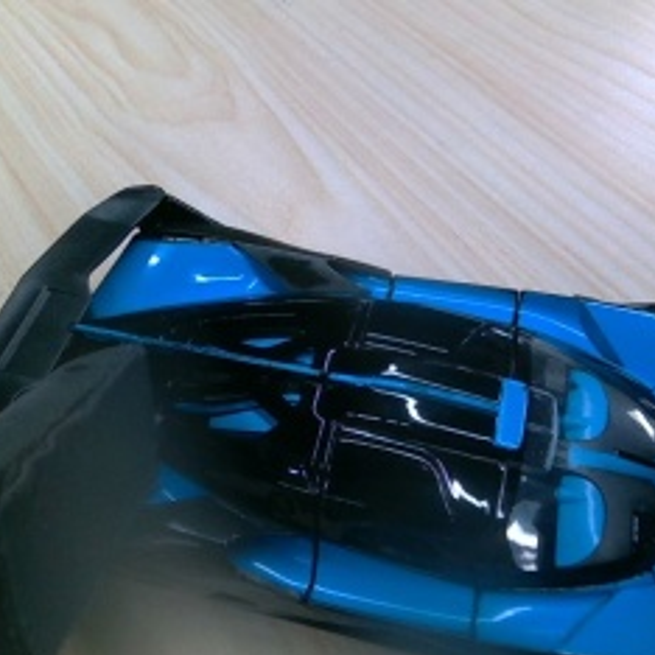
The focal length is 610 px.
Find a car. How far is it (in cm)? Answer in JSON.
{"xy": [440, 429], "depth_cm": 8.9}
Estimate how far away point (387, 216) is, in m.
0.160
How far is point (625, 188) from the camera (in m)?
0.163
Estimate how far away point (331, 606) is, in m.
0.089
